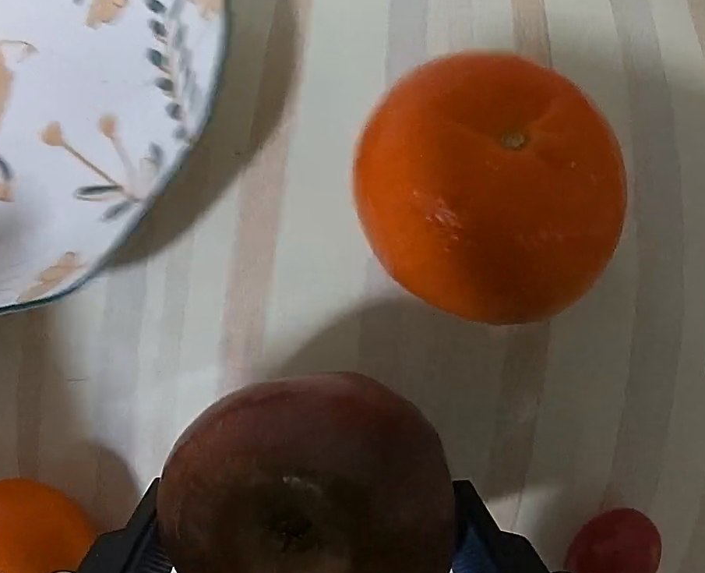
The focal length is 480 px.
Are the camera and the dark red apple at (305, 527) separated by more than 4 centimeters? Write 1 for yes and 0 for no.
1
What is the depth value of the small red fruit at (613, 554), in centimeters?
It's about 10.2 centimeters away.
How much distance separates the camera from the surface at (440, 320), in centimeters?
Roughly 13.6 centimeters from the viewpoint.
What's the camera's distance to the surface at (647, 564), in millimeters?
It's roughly 100 millimeters from the lens.
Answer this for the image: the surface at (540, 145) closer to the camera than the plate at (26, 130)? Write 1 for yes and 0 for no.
1
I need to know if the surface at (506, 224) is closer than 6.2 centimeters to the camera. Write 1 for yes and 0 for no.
0
